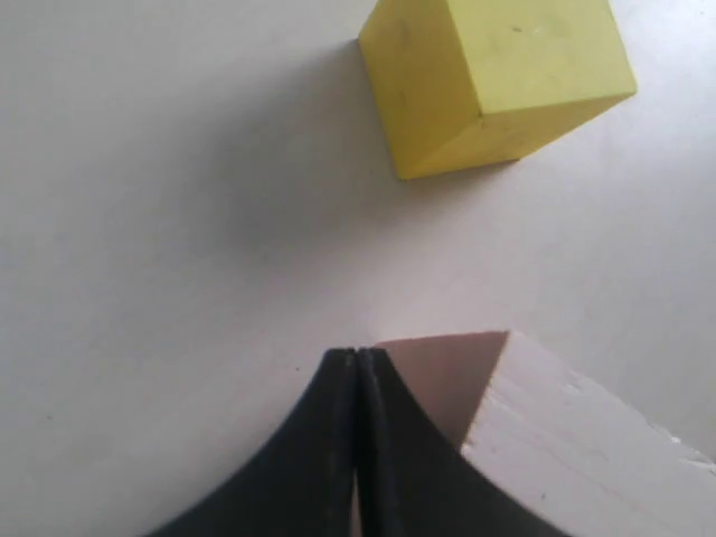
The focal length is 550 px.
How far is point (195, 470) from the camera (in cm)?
16.1
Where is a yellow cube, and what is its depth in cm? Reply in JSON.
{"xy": [481, 81], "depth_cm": 15.2}
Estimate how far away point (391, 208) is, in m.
0.201
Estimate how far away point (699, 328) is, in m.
0.236
